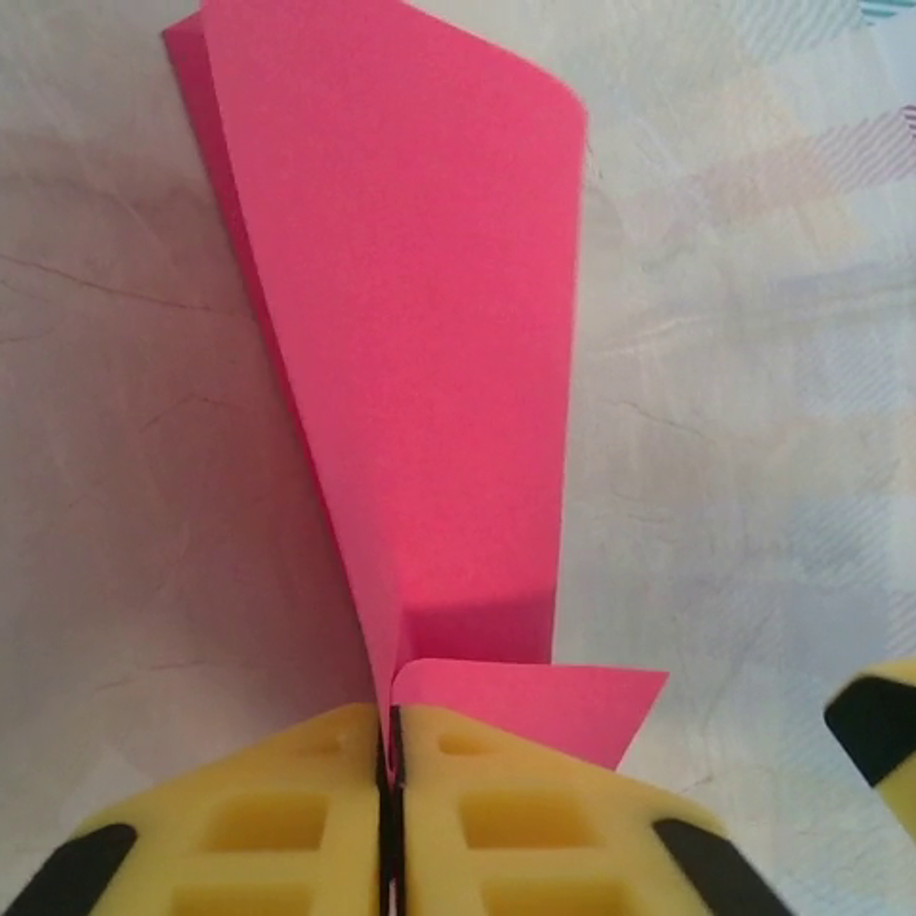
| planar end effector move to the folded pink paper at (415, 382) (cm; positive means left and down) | -1, -2 |
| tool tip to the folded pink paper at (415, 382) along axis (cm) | 7 |
